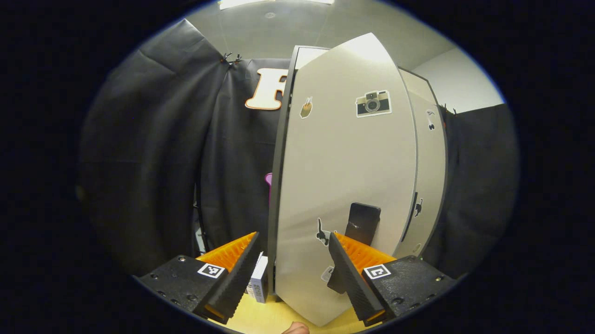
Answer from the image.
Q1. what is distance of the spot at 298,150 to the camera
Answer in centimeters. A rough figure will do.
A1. 27

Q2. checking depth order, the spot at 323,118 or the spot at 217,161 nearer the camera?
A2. spot at 323,118

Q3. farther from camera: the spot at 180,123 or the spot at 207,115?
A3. spot at 207,115

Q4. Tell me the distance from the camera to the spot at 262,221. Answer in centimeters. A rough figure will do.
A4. 68

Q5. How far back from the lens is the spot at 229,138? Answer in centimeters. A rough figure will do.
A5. 65

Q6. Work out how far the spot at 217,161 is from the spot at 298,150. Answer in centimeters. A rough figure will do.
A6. 53

